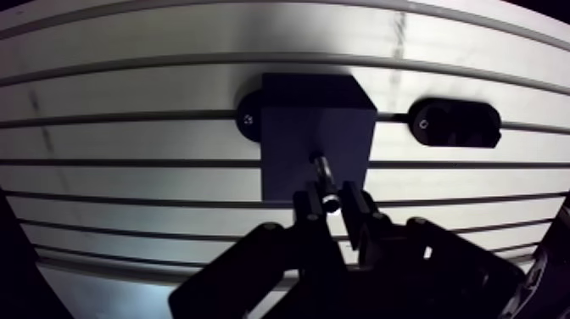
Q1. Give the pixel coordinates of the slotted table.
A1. (127,84)

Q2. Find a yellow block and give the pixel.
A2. yellow block not visible

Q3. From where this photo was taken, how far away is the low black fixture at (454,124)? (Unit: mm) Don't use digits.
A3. two hundred forty-eight millimetres

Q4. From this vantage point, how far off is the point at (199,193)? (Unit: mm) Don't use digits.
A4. three hundred twenty-two millimetres

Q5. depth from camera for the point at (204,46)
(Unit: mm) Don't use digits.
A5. two hundred forty-two millimetres

